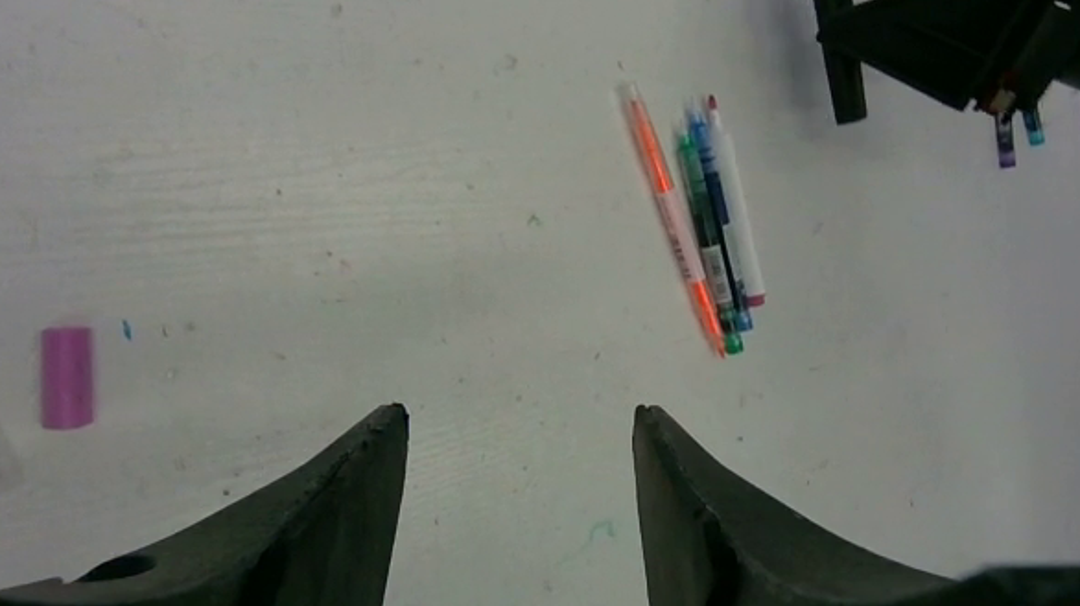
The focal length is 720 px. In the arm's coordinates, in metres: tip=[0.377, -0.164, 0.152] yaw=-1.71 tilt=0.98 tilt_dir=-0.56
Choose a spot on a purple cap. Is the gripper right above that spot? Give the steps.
Purple cap: pixel (69, 391)
Spot straight below the gripper: (344, 363)
Gap right in the picture ≈ -0.085 m
Gap up in the picture ≈ -0.005 m
Picture right, in the arm's axes = (cos(yaw), sin(yaw)) = (cos(-1.71), sin(-1.71)) = (-0.139, -0.990)
Picture up, in the arm's axes = (-sin(yaw), cos(yaw)) = (0.990, -0.139)
Move = gap right × picture right + gap up × picture up = -0.085 × (-0.139, -0.990) + (-0.005) × (0.990, -0.139) = (0.007, 0.085) m
New position = tip + move = (0.377, -0.164) + (0.007, 0.085) = (0.384, -0.079) m
Length of the move = √(0.007² + 0.085²) = 0.085 m
Lined up (within 0.02 m)? 0.085 ≥ 0.02, so no
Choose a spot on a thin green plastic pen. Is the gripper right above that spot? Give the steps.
Thin green plastic pen: pixel (688, 155)
Spot straight below the gripper: (344, 363)
Gap right in the picture ≈ 0.165 m
Gap up in the picture ≈ 0.097 m
Picture right, in the arm's axes = (cos(yaw), sin(yaw)) = (cos(-1.71), sin(-1.71)) = (-0.139, -0.990)
Picture up, in the arm's axes = (-sin(yaw), cos(yaw)) = (0.990, -0.139)
Move = gap right × picture right + gap up × picture up = 0.165 × (-0.139, -0.990) + 0.097 × (0.990, -0.139) = (0.073, -0.177) m
New position = tip + move = (0.377, -0.164) + (0.073, -0.177) = (0.450, -0.341) m
Length of the move = √(0.073² + (-0.177)²) = 0.191 m
Lined up (within 0.02 m)? 0.191 ≥ 0.02, so no
